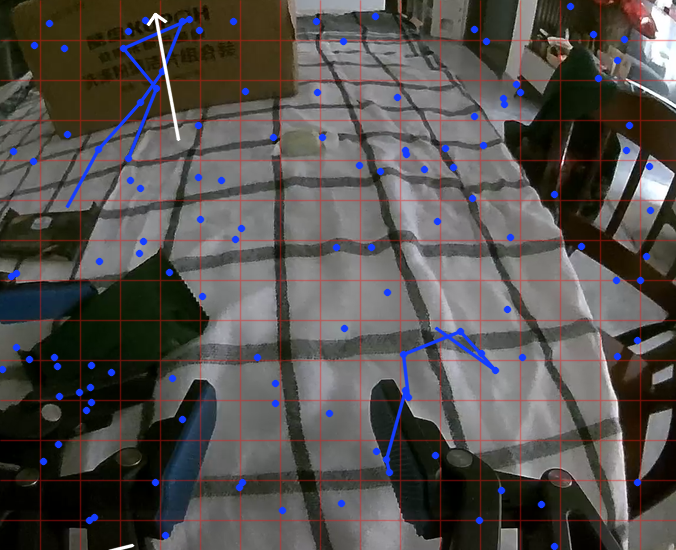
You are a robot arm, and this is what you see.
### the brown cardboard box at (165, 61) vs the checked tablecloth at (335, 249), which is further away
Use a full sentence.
Of the brown cardboard box at (165, 61) and the checked tablecloth at (335, 249), the one sitting further away is the brown cardboard box.

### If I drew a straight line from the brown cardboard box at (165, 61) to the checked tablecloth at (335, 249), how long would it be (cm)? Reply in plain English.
Straight-line distance, the brown cardboard box at (165, 61) to the checked tablecloth at (335, 249): 21.3 cm.

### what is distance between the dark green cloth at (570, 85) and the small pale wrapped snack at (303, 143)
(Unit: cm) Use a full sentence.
In the real scene, the dark green cloth at (570, 85) and the small pale wrapped snack at (303, 143) are separated by 29.9 cm, point to point.

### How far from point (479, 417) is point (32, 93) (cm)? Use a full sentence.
The direct distance between point (32, 93) and point (479, 417) works out to 71.4 cm.

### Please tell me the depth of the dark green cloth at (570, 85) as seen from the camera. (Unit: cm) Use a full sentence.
The estimated depth of the dark green cloth at (570, 85) from the camera is 28.5 cm.

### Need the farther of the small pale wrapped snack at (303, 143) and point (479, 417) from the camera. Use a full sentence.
From the camera's viewpoint, the farther of the small pale wrapped snack at (303, 143) and point (479, 417) is the small pale wrapped snack at (303, 143).

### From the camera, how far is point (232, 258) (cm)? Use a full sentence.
Relative to the camera, point (232, 258) sits at a depth of 17.3 cm.

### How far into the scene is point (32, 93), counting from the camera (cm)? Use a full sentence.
Seen from the camera, point (32, 93) lies at a depth of 38.7 cm.

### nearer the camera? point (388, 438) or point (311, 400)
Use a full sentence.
Of point (311, 400) and point (388, 438), the one nearer the lens is point (388, 438).

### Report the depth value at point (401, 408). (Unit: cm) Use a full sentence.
The z-distance from the camera to point (401, 408) is 9.8 cm.

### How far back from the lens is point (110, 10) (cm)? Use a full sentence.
Point (110, 10) sits 17.8 cm from the camera.

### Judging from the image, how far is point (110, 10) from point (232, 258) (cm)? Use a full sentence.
The estimated distance from point (232, 258) to point (110, 10) is 22.4 cm.

